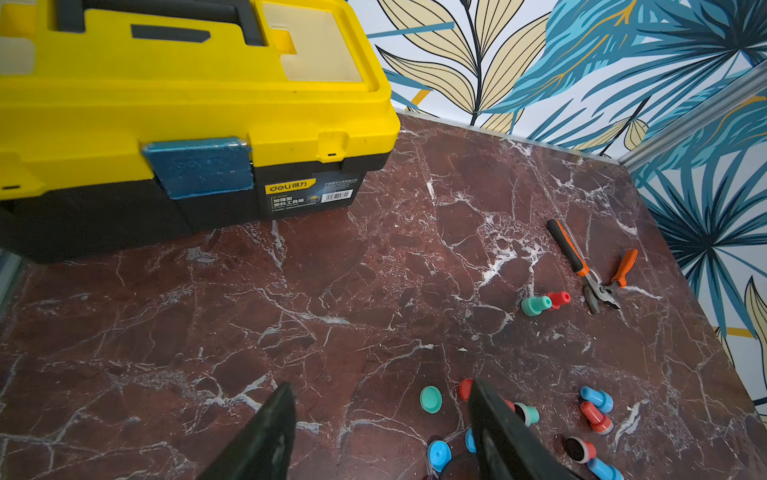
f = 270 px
Suppose a caption reads 'the red cap at 560,297 appears on the right side of the blue cap at 440,455'. Is the caption in error? -> no
The red cap at 560,297 would vanish from the frame earliest under a pan in which direction, left or right? -> left
Were the photo printed and hung upside down on a wall, which of the blue cap at 440,455 or the red cap at 560,297 would be seen nearer the floor? -> the red cap
